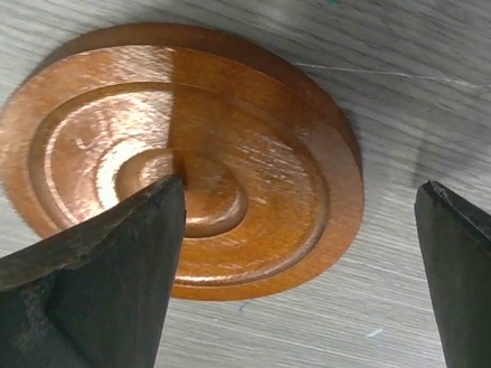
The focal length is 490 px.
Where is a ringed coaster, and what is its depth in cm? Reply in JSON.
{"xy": [158, 101], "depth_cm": 12.8}
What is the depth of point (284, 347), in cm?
22.6
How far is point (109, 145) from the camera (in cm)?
13.7
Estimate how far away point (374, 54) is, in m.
0.125
